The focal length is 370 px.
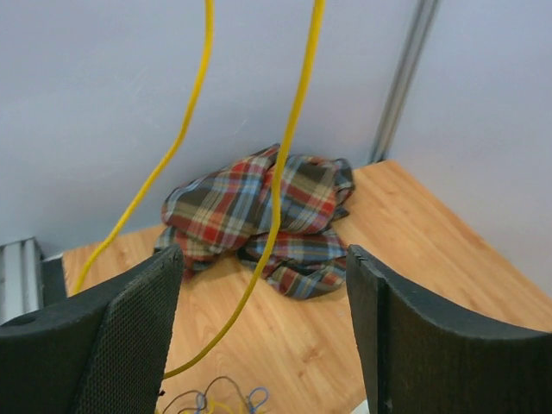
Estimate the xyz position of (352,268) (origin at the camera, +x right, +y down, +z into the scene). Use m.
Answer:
(0.027, 0.022, 0.132)

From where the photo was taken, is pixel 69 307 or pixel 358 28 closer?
pixel 69 307

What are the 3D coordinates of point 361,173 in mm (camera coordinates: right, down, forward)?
(190, -73, 819)

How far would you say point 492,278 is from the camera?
63.7 cm

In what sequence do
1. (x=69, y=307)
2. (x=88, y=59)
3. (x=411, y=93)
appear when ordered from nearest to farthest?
(x=69, y=307)
(x=88, y=59)
(x=411, y=93)

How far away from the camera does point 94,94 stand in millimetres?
517

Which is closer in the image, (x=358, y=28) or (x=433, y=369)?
(x=433, y=369)

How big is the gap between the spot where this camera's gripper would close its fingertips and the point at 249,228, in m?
0.406

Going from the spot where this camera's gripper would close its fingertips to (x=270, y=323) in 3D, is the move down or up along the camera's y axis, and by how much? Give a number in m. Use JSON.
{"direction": "down", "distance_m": 0.152}

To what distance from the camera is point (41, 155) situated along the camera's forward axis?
539mm

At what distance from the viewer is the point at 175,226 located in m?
0.548

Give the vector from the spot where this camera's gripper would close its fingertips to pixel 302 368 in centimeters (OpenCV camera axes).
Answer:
(4.0, 20.0, 35.1)

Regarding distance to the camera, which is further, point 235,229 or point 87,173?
point 87,173

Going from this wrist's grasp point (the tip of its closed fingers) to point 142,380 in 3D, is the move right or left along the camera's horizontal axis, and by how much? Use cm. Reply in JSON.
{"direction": "left", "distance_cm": 3.3}

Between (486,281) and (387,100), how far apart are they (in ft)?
1.352

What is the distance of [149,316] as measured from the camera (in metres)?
0.108

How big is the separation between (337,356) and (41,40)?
557 mm

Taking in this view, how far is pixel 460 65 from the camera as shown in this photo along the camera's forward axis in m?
0.648

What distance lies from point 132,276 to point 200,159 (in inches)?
22.97

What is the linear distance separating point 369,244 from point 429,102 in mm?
313

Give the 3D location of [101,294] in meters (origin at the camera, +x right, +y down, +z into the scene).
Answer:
(-0.044, 0.022, 0.093)

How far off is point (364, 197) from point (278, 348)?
37.1 cm

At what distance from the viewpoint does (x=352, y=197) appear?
0.760 m

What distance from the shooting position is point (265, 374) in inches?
19.31

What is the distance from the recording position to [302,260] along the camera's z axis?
22.55 inches

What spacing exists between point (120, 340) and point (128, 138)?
54.9cm

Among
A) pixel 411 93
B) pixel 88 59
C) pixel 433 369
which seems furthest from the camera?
pixel 411 93
